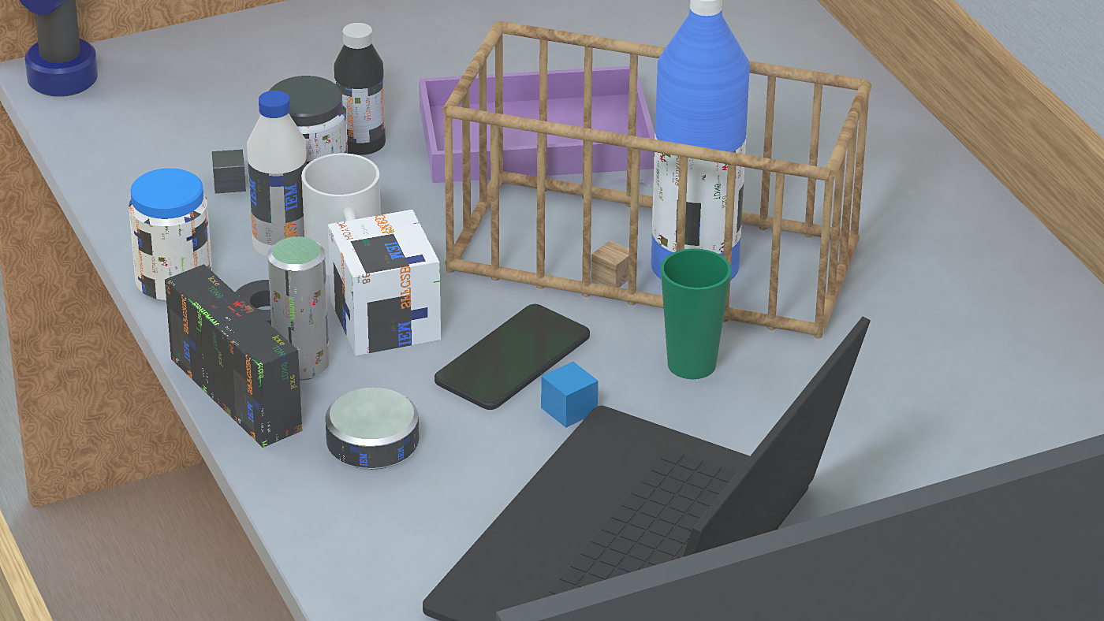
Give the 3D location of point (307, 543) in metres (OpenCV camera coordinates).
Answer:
(-0.215, 0.206, 2.741)

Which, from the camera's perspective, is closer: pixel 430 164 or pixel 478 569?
pixel 478 569

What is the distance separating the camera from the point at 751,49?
342.1cm

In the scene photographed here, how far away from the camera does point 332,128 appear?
3.085 meters

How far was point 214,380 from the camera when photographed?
288.7 centimetres

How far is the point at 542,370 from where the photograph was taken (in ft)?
9.635

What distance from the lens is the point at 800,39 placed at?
3438mm

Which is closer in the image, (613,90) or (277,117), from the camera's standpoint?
(277,117)

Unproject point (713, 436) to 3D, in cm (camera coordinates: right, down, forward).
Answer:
(14.9, 11.7, 286.7)

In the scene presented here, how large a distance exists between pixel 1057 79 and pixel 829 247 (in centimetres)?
153.6

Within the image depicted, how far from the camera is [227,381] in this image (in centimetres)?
286.1

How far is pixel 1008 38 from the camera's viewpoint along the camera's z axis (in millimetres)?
4648

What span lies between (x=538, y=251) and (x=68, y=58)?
0.620 meters

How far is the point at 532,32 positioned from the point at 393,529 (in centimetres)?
58.4

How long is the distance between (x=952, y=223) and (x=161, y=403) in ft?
3.537

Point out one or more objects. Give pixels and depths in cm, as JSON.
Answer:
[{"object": "cup", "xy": [694, 310], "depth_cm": 288.0}, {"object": "can", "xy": [300, 301], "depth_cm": 287.3}]

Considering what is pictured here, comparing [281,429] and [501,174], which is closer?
[281,429]

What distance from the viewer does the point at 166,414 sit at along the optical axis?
375.5cm
